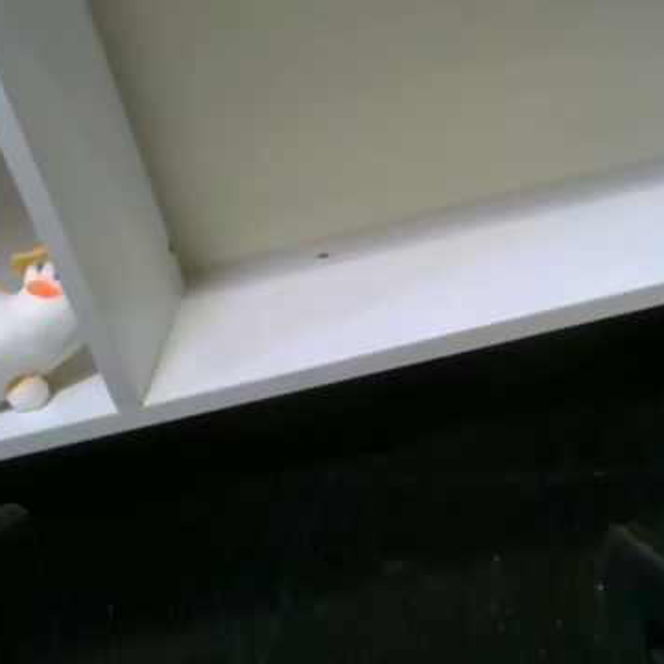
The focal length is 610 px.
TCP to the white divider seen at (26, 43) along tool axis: 9.2 inches.
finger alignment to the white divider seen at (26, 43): Left by 5.6 inches, then up by 2.5 inches.
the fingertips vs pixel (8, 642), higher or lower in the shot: Higher.
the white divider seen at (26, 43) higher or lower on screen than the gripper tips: Higher.
